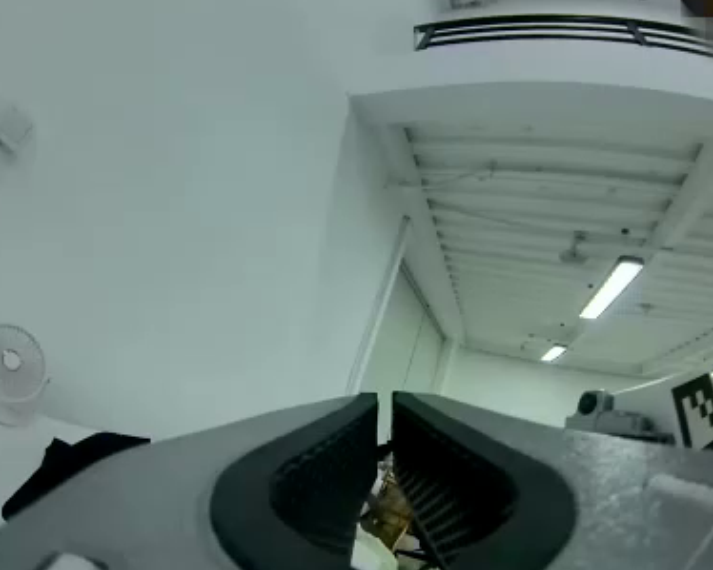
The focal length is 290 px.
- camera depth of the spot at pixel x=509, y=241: 2.37 metres
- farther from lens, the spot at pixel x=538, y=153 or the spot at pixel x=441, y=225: The spot at pixel x=441, y=225
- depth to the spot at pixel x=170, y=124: 0.70 metres
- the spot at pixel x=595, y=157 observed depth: 1.31 metres
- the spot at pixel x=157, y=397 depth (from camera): 0.82 metres
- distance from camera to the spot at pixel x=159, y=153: 0.70 metres
